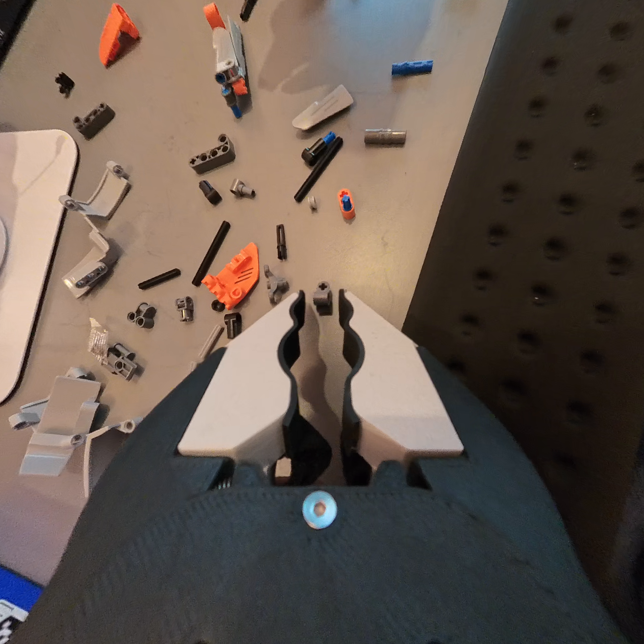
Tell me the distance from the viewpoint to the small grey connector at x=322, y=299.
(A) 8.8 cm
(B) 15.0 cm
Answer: B
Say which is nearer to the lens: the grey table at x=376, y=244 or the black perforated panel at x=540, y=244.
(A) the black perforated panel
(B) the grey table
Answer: A
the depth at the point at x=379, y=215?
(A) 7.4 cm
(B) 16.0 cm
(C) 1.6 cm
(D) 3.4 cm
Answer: B
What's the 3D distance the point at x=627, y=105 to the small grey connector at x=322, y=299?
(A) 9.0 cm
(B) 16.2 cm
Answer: B
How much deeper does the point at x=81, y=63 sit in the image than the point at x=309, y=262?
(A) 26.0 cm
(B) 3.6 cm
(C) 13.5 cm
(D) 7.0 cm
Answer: D
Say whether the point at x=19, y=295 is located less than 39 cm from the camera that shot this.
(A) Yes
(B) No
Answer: A
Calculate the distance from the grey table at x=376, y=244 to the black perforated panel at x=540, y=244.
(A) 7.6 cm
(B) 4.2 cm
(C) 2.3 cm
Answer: A
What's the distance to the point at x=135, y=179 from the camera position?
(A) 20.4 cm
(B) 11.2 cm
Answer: A
